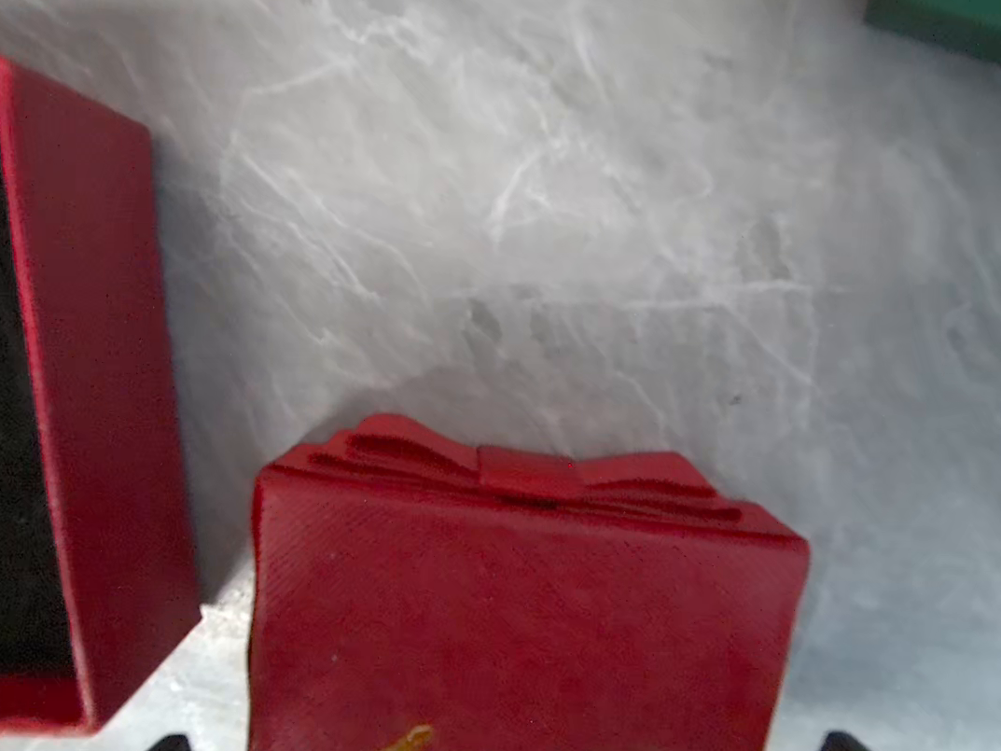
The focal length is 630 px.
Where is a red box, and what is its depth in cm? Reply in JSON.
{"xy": [520, 632], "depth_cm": 9.5}
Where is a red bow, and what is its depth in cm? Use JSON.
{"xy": [650, 484], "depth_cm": 9.8}
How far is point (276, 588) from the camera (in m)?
0.095
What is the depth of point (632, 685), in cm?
9.6
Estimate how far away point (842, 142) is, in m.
0.107
